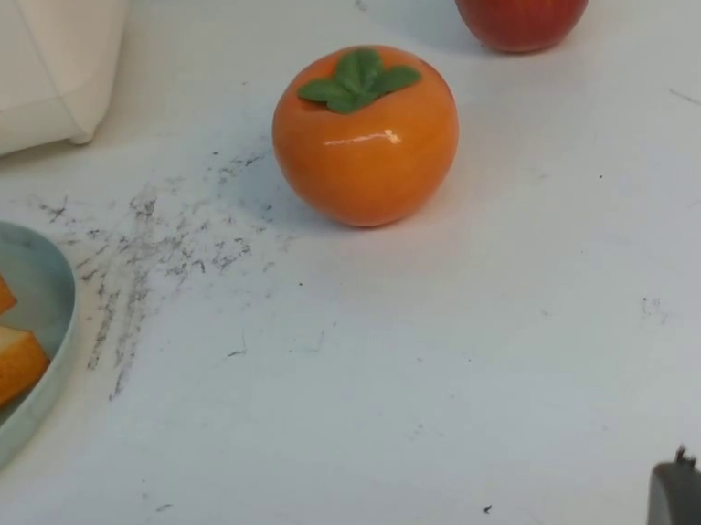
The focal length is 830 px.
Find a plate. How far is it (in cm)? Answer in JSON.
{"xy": [3, 246], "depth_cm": 38.8}
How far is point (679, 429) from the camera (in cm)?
27.6
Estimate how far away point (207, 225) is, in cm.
40.4
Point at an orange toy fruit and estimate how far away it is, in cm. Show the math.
Pixel: (365, 116)
Edge pixels: (312, 206), (420, 59)
Apparent size = √((420 - 312)² + (206 - 59)²) = 182 px
True size ≈ 8.1 cm
Distance from the camera = focal length × true size / apparent size = 830 × 8.1 / 182 = 36.9 cm
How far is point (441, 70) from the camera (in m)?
0.491
